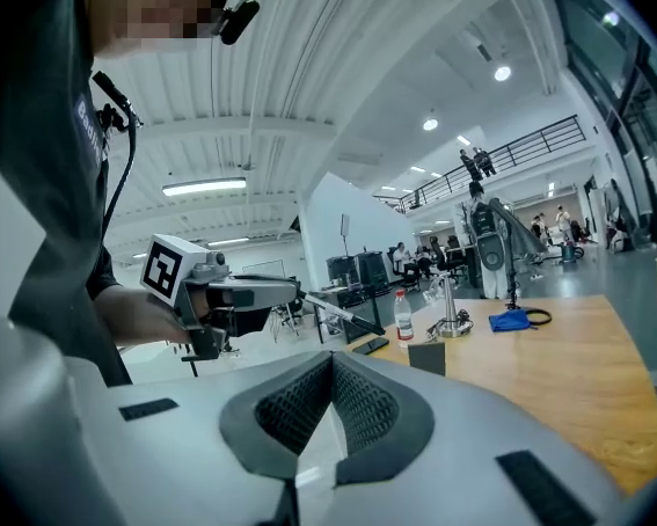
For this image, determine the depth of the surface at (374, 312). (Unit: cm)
Roughly 197.2 cm from the viewpoint.

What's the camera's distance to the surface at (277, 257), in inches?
Somewhere near 191.8 in.

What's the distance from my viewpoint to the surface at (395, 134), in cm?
Approximately 350.3 cm.

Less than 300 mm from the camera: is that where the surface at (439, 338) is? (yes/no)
no

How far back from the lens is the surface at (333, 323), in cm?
About 265.0 cm.

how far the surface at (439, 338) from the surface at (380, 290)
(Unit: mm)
The distance is about 3325 mm.

